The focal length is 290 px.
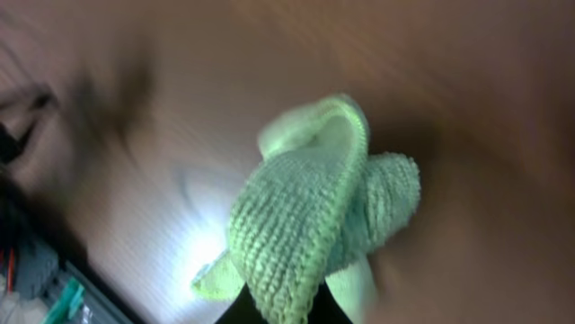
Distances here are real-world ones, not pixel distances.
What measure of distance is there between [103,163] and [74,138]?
0.208 ft

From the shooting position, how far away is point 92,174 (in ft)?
1.280

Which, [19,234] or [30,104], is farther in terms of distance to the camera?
[19,234]

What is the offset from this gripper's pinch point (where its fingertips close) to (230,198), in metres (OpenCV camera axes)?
(-0.065, 0.010, 0.256)

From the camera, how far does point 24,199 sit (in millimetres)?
404

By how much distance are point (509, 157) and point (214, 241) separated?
338 mm

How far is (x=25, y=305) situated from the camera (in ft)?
1.126

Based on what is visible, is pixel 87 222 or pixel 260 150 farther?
pixel 87 222

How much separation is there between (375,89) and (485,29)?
0.138 meters

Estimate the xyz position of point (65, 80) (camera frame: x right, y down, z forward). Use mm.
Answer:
(-320, -116, 420)

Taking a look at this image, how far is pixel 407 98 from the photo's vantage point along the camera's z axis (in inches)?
13.02

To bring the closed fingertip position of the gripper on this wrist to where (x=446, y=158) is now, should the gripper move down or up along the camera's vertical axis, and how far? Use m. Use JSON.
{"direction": "up", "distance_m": 0.037}

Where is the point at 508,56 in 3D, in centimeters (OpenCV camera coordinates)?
(24.6, -11.5, 31.8)

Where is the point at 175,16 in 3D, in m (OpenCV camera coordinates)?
(-0.151, -0.199, 0.401)

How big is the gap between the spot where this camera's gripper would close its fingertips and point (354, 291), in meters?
0.249

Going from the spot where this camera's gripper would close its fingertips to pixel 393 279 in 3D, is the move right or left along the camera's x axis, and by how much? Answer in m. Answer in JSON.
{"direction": "right", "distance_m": 0.114}

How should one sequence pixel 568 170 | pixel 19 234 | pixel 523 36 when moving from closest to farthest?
pixel 568 170 < pixel 523 36 < pixel 19 234

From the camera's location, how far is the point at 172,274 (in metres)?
0.350

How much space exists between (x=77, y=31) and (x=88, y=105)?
0.120m

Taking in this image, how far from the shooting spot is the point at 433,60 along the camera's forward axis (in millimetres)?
332

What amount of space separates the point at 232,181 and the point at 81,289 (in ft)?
0.770

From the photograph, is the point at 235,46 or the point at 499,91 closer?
the point at 499,91

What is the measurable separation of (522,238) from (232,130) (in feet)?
1.095

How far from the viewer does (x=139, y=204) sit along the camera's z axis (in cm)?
37.1

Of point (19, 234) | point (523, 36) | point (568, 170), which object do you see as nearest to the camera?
point (568, 170)

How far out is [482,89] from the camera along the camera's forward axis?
318 mm

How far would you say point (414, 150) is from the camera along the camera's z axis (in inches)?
12.64
